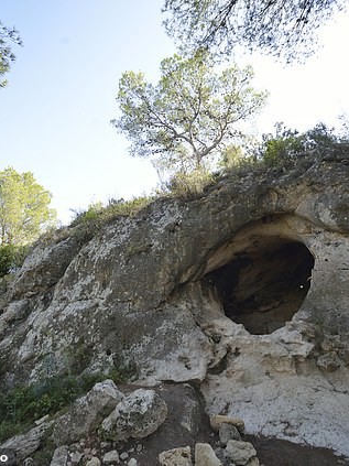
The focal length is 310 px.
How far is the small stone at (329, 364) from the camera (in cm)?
487.9
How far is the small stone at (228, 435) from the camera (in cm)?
407.0
